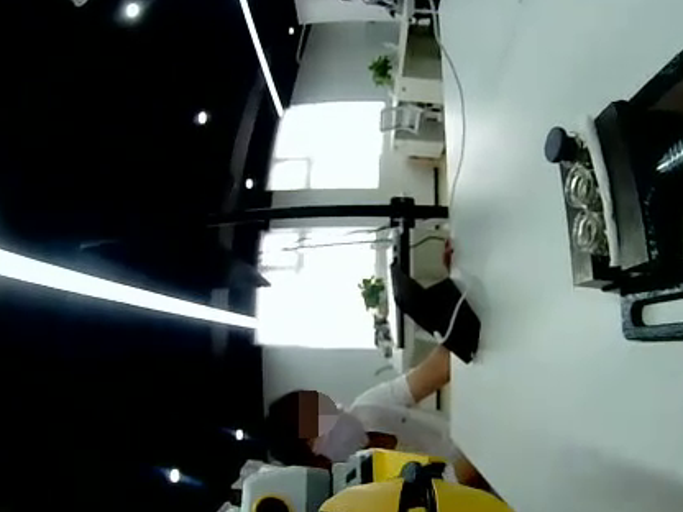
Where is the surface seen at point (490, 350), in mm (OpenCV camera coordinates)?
(187, 118, 400)

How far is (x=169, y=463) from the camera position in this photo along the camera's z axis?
8.330 feet

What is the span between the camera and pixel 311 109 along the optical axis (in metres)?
4.744

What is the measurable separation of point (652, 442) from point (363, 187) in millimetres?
4527

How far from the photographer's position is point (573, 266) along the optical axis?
153 mm

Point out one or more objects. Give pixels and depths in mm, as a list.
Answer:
- capped vial [580,202]: 136 mm

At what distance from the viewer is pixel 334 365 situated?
163.91 inches

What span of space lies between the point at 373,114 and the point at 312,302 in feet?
8.826

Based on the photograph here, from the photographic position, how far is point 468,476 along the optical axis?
657 mm

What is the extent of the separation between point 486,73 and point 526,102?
0.174m

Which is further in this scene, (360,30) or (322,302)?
(360,30)

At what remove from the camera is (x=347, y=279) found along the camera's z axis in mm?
4324

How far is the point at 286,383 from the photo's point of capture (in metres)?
4.239

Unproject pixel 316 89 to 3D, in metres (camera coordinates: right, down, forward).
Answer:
(-0.463, -2.467, 4.747)

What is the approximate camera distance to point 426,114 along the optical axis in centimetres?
379.2

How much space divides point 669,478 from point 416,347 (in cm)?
208.2

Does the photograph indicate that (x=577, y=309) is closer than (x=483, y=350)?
Yes

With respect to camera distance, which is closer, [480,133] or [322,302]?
[480,133]
